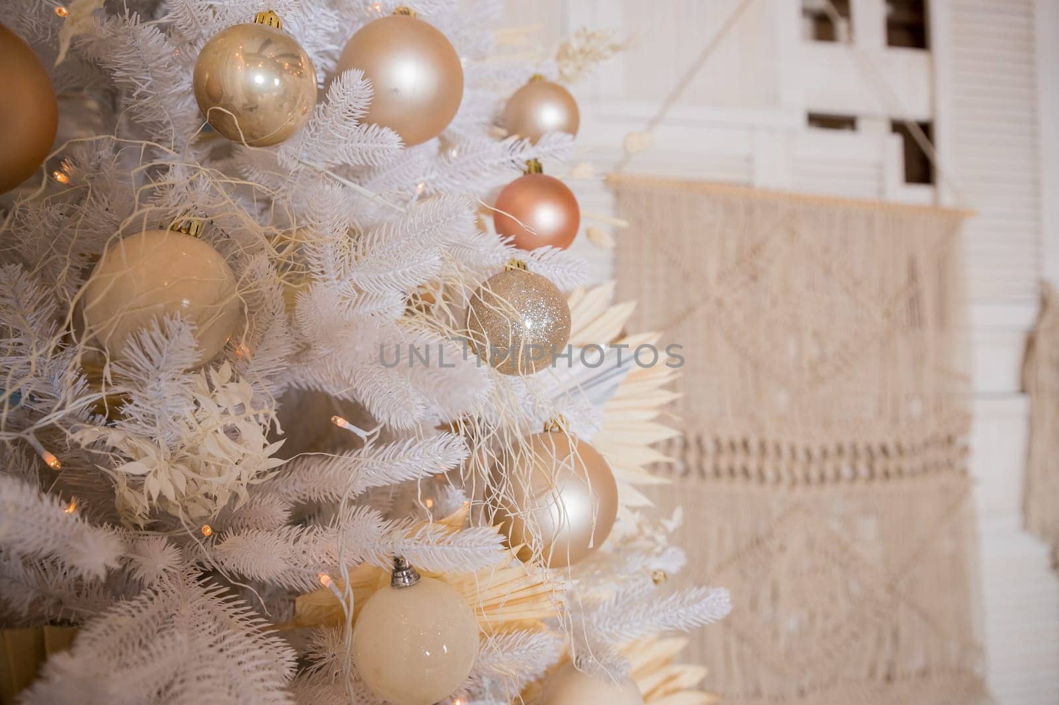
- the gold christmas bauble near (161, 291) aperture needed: 0.08 meters
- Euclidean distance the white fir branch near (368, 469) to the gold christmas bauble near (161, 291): 0.14 meters
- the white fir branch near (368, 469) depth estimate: 0.41 meters
